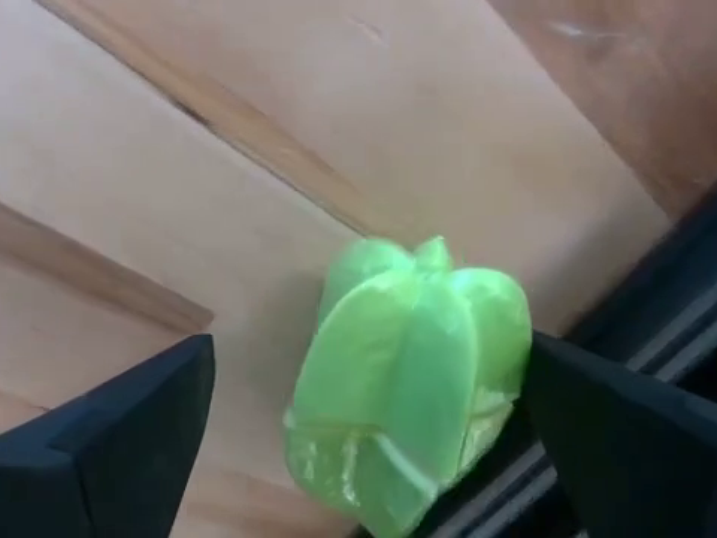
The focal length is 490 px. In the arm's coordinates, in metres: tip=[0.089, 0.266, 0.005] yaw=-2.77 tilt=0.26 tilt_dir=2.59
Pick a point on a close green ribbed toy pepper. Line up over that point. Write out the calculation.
Close green ribbed toy pepper: at (416, 380)
Where the gripper would land: (370, 352)
Error right in the image ≈ 0.004 m
Error up in the image ≈ 0.006 m (measured in the arm's xy plane; from this camera angle, the point appears below the landing spot)
Image right, in the arm's axes = (cos(yaw), sin(yaw)) = (cos(-2.77), sin(-2.77)) = (-0.932, -0.363)
Image up, in the arm's axes = (-sin(yaw), cos(yaw)) = (0.363, -0.932)
Move = error right · image right + error up · image up = 0.004 · (-0.932, -0.363) + 0.006 · (0.363, -0.932) = (-0.002, -0.007) m
Target = tip + move = (0.089, 0.266) + (-0.002, -0.007) = (0.087, 0.259) m
Length of the move = √((-0.002)² + (-0.007)²) = 0.007 m
Lined up to begin with (within 0.02 m)? 0.007 < 0.02, so yes
